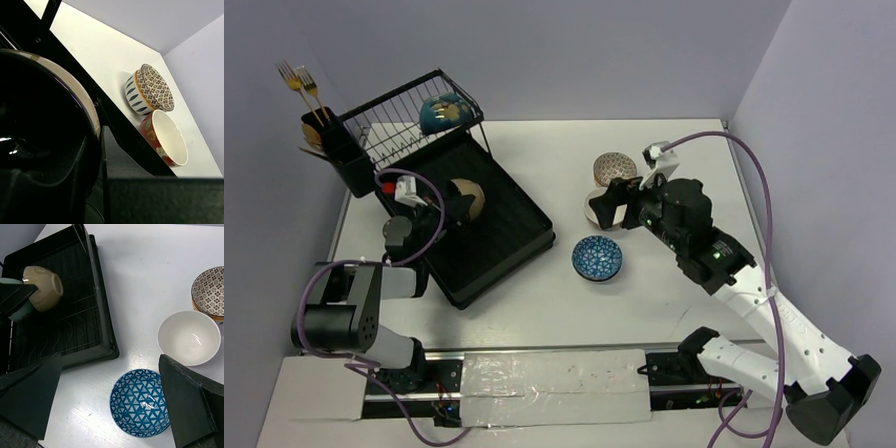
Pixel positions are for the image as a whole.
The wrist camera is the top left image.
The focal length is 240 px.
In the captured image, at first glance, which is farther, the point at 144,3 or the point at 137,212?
the point at 144,3

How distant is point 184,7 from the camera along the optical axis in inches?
27.96

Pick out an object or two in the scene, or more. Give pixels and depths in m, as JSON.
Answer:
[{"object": "black-glazed bowl", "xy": [3, 116], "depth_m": 0.163}]

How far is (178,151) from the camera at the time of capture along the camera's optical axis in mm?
492

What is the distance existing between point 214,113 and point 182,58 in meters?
0.238

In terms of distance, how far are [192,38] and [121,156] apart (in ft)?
2.953

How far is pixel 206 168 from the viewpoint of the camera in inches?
27.66

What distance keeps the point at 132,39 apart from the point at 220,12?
33.0cm

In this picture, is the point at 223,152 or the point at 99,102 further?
the point at 223,152

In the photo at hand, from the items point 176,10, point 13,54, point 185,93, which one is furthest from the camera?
point 185,93

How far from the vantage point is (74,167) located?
3.20 inches

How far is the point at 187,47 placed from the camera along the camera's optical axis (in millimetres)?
902

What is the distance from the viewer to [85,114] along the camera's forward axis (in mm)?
117

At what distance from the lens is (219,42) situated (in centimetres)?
83.3

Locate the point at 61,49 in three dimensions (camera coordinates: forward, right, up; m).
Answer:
(0.255, -0.055, 0.068)

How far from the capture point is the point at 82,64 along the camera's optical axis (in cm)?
46.9

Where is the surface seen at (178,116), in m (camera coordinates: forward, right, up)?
(0.736, 0.204, -0.014)

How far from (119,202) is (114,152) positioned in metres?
0.067
